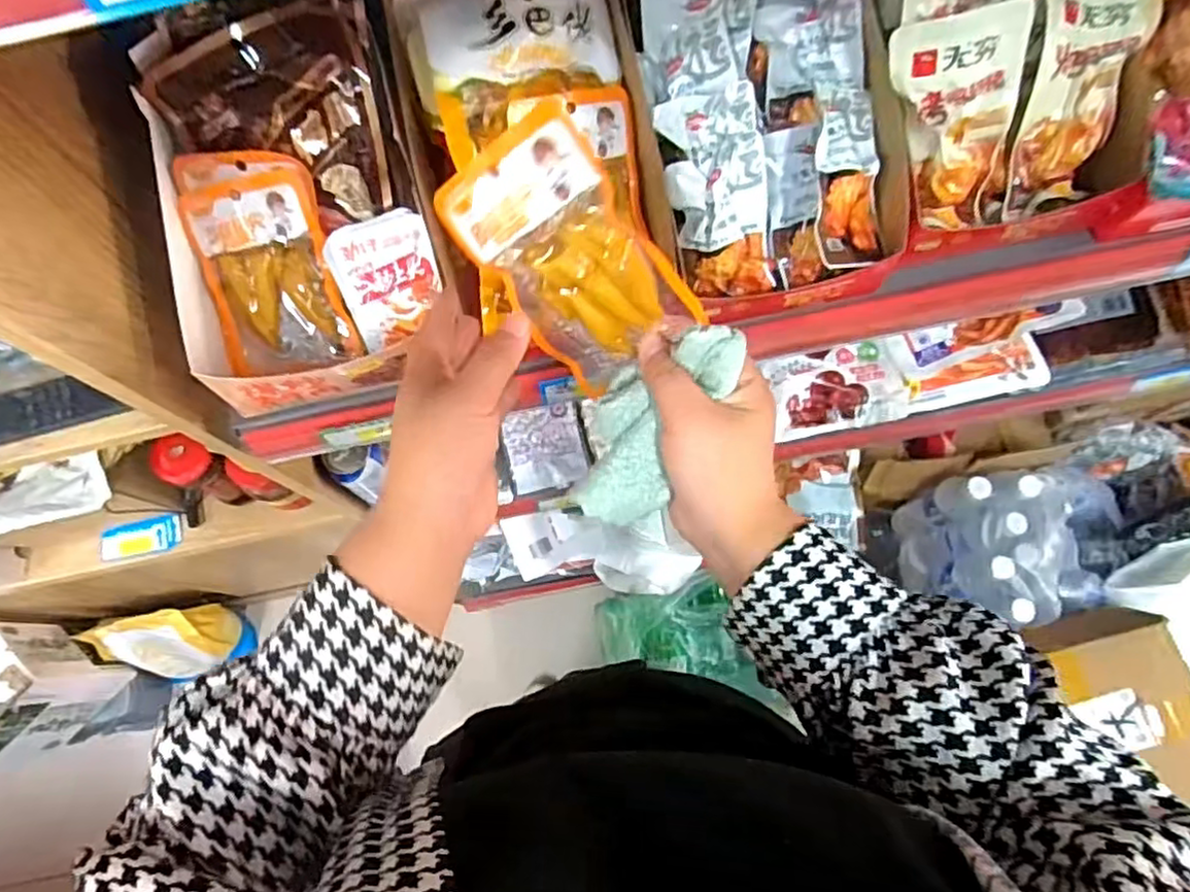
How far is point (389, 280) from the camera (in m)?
0.489
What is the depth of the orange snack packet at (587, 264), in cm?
37.2
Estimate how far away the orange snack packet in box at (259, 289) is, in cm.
50.7
